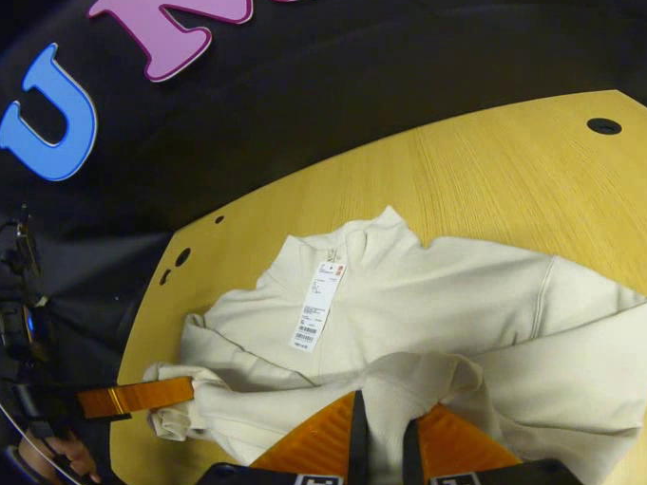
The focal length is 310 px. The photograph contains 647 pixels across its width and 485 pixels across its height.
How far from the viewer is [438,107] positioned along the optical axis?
1.450 ft

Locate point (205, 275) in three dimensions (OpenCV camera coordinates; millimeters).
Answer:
(-222, 66, 539)

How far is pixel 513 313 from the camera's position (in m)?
0.203

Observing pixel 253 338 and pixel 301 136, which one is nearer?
pixel 253 338

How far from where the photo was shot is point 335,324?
0.304 meters

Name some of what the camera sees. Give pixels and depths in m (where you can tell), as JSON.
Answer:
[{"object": "sweatshirt", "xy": [435, 321], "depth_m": 0.243}, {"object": "stand", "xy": [7, 321]}]

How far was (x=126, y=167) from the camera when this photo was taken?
1.567 ft

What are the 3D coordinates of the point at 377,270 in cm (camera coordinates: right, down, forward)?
(5.6, 3.3, 31.4)

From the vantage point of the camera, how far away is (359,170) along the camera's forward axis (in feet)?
1.612

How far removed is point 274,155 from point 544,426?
57.4 centimetres

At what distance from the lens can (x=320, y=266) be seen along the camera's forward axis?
365 mm

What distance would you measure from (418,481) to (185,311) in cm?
52.5

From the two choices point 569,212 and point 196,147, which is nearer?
point 569,212

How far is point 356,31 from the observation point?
0.307 meters

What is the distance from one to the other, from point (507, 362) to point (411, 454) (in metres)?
0.141

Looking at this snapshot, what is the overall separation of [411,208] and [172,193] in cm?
49.8

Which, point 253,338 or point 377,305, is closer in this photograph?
point 377,305

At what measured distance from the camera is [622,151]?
0.234 metres
